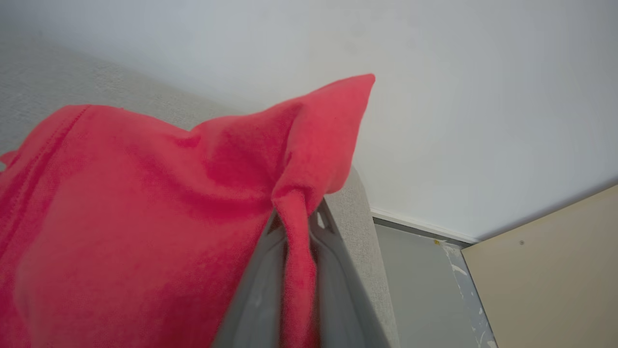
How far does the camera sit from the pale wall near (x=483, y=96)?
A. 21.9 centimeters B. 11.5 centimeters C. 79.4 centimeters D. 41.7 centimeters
D.

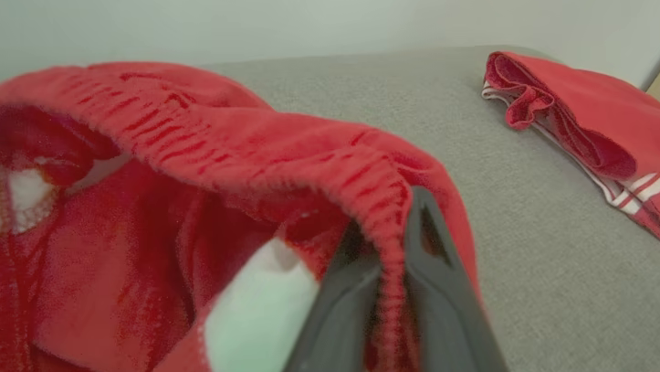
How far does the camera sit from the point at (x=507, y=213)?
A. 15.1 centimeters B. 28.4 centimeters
B.

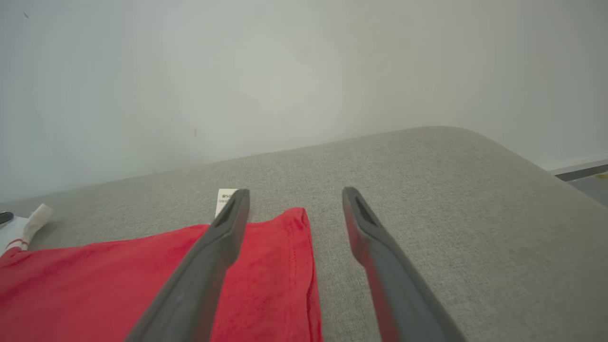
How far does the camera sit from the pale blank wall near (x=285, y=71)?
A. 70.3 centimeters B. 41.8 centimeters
B.

